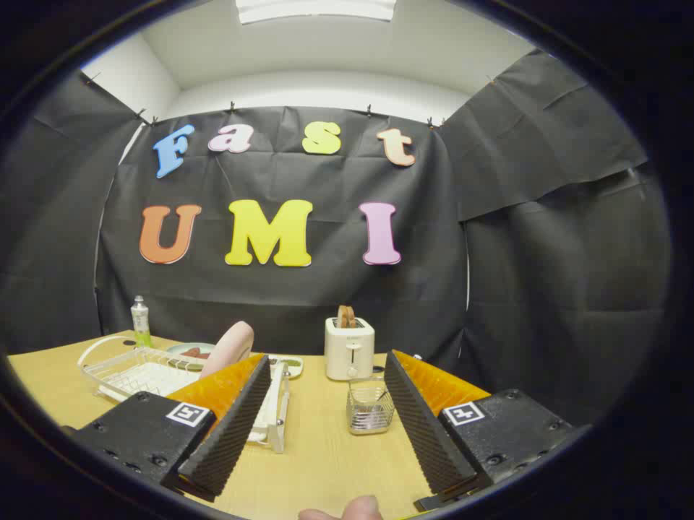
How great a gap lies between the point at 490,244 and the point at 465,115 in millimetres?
834

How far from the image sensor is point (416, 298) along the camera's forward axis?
99.4cm

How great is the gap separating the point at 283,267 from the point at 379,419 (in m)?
0.732

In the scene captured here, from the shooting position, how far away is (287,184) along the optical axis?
3.118 feet

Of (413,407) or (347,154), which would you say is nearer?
(413,407)

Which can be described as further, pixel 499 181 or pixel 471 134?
pixel 471 134

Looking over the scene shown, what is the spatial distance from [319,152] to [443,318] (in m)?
1.068

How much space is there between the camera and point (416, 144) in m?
1.134

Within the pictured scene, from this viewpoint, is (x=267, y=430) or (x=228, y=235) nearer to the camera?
(x=267, y=430)

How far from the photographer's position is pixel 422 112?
119.7cm

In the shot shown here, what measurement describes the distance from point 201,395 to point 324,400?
0.445m

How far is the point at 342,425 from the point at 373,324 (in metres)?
0.633

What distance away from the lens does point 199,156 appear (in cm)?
86.1

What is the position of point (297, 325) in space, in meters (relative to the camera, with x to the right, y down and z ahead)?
(-0.192, 0.294, 0.867)

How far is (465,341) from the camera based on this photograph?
93.3cm

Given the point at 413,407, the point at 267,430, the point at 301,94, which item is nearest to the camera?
the point at 413,407

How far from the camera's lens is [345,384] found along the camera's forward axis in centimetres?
50.8

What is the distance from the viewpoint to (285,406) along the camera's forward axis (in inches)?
14.17

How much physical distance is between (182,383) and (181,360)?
0.068 metres

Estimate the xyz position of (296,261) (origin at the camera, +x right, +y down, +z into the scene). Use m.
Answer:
(-0.202, 0.005, 0.912)

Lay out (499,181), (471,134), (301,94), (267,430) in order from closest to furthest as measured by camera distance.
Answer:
1. (267,430)
2. (499,181)
3. (471,134)
4. (301,94)

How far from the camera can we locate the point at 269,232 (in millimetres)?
905

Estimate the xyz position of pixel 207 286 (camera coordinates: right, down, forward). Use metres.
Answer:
(-0.558, 0.120, 0.813)
